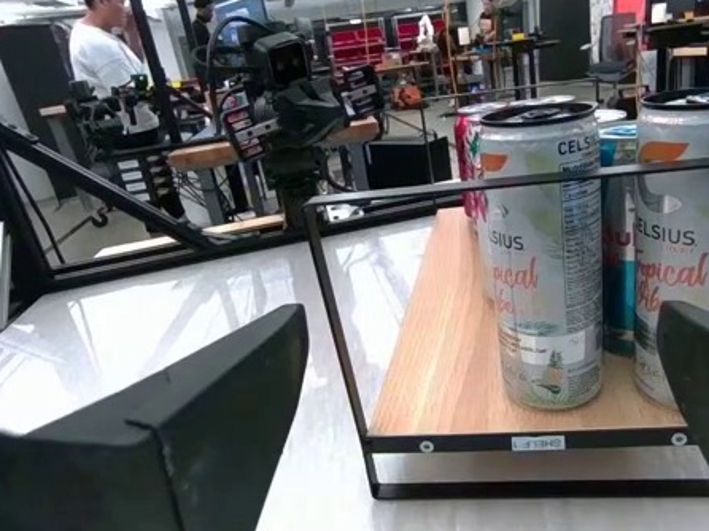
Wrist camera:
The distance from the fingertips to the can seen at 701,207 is 16 centimetres.
